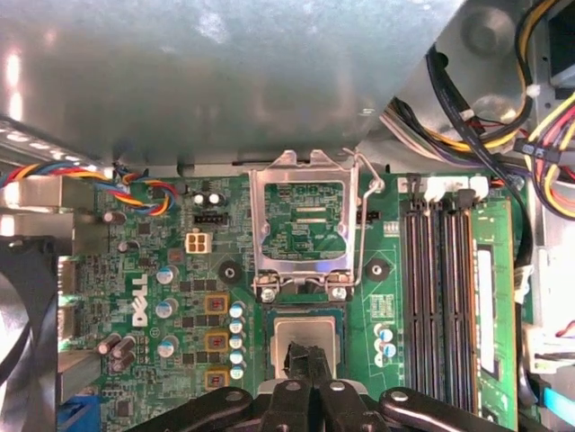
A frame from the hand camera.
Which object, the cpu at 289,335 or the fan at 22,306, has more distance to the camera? the cpu
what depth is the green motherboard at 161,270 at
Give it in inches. 6.8 inches
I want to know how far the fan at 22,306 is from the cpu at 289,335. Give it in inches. 4.3 inches
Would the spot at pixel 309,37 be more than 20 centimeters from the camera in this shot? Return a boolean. false
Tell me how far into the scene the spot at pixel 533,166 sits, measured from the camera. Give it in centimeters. 15.8 centimeters
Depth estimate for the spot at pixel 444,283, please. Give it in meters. 0.178 meters
